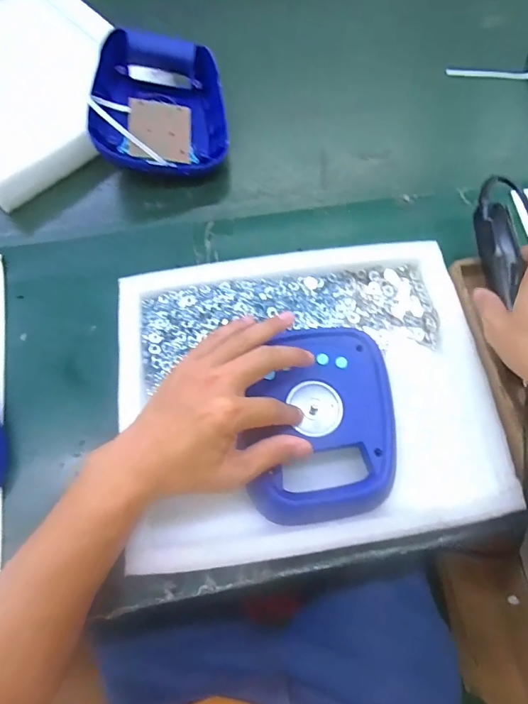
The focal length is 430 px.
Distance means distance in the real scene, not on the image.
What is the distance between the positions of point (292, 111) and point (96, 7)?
324 mm

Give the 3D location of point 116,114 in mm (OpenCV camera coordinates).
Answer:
(-183, -296, 532)

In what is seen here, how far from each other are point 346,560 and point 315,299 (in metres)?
0.263

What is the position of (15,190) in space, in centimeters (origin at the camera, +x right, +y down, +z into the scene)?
(-30.2, -19.6, 52.0)

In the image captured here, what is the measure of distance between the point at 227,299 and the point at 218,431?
0.185 metres

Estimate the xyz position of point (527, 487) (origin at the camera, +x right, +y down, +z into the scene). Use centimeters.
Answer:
(24.2, 12.4, 39.3)

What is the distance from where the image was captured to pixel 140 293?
0.450 meters

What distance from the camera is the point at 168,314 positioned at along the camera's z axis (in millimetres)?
449

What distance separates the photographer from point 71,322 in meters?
0.478

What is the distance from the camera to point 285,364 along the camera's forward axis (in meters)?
0.364

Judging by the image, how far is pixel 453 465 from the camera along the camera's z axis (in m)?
0.405

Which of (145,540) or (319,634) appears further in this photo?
(319,634)

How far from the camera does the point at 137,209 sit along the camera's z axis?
559 millimetres

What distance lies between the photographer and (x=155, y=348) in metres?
0.441

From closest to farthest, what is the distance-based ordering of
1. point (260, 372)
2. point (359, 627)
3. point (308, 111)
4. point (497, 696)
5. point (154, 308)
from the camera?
point (260, 372), point (154, 308), point (359, 627), point (308, 111), point (497, 696)

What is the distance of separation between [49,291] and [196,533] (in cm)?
32.0

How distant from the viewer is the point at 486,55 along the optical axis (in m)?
0.671

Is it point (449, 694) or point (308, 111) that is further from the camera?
point (308, 111)

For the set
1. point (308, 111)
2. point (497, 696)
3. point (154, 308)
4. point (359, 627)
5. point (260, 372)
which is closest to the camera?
point (260, 372)

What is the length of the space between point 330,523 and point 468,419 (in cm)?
17.1

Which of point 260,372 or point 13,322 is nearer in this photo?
point 260,372

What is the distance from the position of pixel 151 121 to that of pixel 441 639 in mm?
717

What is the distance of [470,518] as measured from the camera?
380mm
